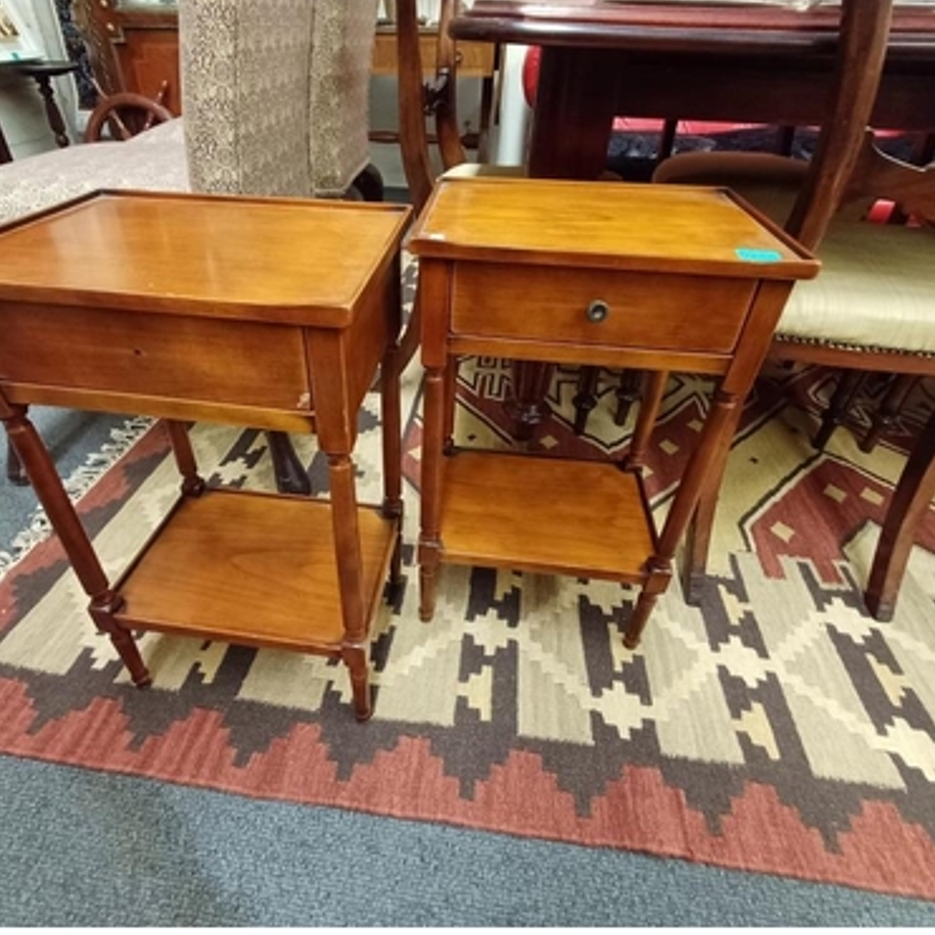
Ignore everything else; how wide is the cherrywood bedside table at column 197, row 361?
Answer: It measures about 47 centimetres.
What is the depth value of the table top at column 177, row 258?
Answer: It's 72 centimetres away.
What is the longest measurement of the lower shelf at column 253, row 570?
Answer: 36 centimetres.
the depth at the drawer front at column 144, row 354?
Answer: It's 68 centimetres away.
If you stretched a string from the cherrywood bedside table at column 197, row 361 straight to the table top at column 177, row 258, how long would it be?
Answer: Around 12 centimetres, point to point.
